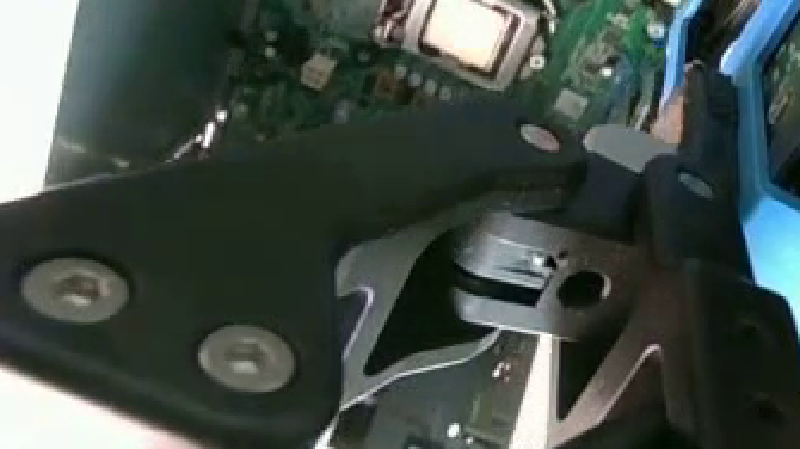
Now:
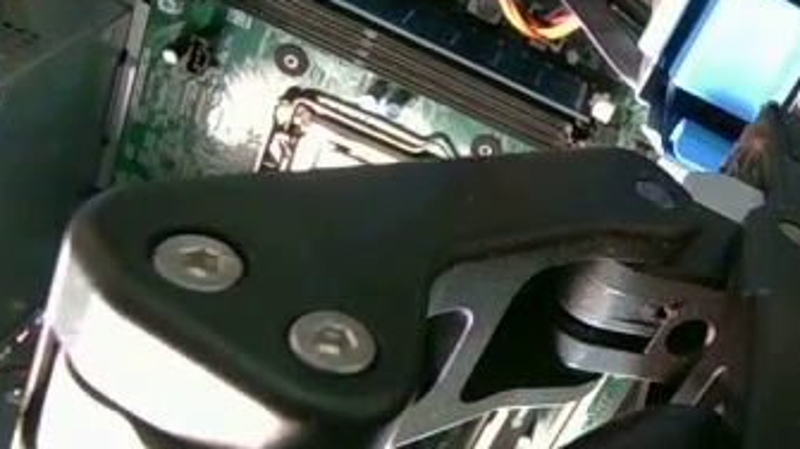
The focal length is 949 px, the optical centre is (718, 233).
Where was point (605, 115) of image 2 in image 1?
out of view
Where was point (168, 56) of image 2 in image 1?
out of view
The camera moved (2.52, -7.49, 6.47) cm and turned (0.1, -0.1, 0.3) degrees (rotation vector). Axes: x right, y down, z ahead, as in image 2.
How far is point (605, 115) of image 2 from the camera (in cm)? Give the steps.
Same point in image 1: out of view, so can't triangulate
Depth by eye: about 32.5 cm
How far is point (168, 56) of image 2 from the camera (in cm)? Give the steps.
Same point in image 1: out of view, so can't triangulate
Depth by eye: about 32.7 cm
